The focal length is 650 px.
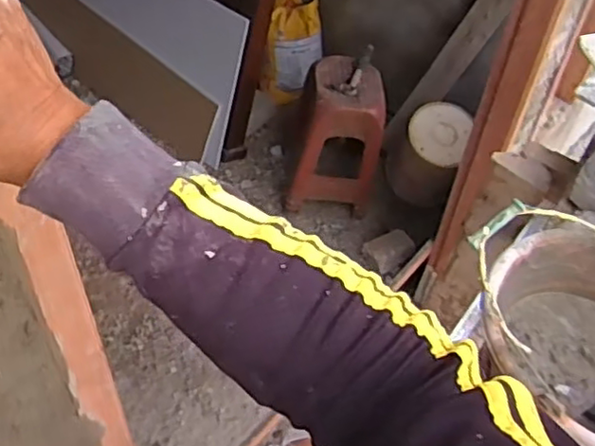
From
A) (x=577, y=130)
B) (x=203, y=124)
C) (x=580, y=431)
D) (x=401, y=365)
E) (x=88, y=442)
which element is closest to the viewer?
(x=401, y=365)

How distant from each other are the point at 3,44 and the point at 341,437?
0.856ft

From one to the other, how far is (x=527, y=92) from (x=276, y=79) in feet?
4.897

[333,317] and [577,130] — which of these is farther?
[577,130]

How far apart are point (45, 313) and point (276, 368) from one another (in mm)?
307

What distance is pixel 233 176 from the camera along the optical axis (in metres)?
2.746

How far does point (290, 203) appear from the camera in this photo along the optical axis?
248.7 cm

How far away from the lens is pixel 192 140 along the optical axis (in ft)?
9.511

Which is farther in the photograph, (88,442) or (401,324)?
(88,442)

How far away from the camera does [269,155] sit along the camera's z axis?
9.203 ft

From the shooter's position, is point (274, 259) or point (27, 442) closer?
point (274, 259)

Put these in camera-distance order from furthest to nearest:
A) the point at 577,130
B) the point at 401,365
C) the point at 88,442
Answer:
the point at 577,130 → the point at 88,442 → the point at 401,365

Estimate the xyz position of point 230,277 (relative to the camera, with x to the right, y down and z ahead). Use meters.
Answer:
(-0.035, 0.028, 0.348)

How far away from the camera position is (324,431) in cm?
36.7

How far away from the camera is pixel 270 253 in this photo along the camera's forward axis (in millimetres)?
351

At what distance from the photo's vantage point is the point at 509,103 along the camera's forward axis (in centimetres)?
159.3

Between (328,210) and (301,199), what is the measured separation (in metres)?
0.136

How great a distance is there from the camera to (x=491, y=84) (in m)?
1.596

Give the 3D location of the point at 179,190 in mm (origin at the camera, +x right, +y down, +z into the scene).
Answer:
(-62, -18, 344)

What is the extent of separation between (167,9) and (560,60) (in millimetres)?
1770

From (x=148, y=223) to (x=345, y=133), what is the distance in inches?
78.76

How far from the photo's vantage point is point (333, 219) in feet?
8.505

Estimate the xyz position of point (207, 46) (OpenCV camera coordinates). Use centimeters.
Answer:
(-36.2, -71.8, 260.5)
